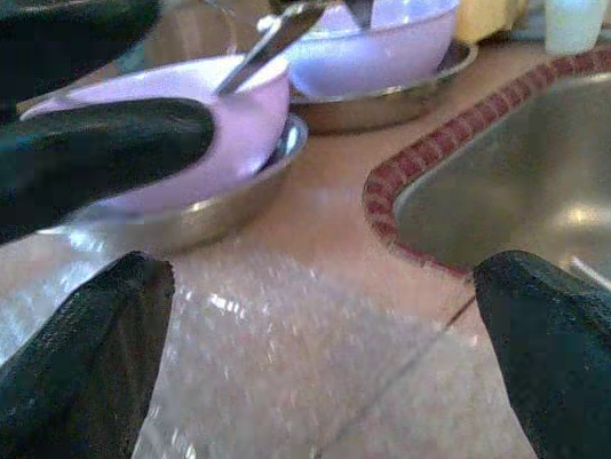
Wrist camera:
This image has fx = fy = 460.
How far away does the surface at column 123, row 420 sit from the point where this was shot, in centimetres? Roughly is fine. It's roughly 7 cm from the lens.
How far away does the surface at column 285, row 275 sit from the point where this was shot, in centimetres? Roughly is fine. It's roughly 20 cm from the lens.
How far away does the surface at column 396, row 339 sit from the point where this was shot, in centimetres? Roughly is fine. It's roughly 15 cm from the lens.
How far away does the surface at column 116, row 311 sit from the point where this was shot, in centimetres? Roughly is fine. It's roughly 7 cm from the lens.
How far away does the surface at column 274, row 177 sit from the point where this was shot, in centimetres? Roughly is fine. It's roughly 22 cm from the lens.
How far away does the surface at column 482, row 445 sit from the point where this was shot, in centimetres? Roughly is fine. It's roughly 12 cm from the lens.
